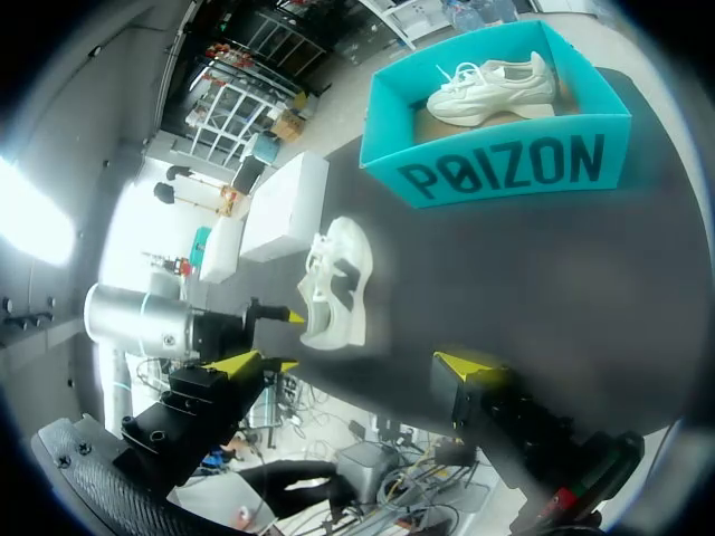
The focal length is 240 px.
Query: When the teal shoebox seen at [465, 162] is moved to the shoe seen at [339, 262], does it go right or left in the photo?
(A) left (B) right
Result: (A)
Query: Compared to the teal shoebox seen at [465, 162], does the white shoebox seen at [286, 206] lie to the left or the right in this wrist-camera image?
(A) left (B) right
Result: (A)
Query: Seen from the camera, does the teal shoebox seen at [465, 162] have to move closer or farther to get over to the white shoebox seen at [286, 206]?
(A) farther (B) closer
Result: (A)
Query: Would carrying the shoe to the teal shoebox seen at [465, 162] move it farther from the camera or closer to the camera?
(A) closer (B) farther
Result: (A)
